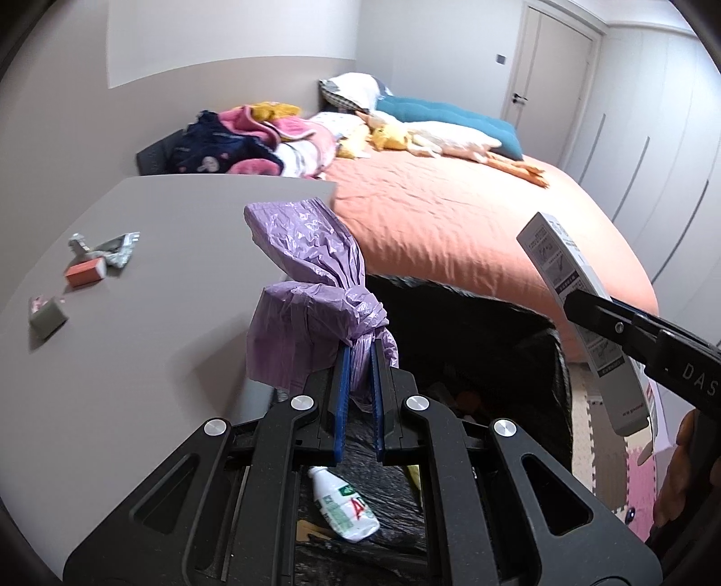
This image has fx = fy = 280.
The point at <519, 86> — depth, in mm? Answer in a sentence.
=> Seen from the camera, the point at <519, 86> lies at a depth of 1948 mm.
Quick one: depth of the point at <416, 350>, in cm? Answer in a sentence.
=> The z-distance from the camera to the point at <416, 350> is 44.1 cm.
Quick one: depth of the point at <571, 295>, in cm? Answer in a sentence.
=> The z-distance from the camera to the point at <571, 295> is 12.3 cm.
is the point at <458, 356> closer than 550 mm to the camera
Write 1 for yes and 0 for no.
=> 1
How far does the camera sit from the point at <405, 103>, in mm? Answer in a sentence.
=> The distance from the camera to the point at <405, 103> is 1583 mm.
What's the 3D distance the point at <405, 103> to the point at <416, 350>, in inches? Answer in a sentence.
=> Measured point to point, the point at <405, 103> and the point at <416, 350> are 70.2 in apart.
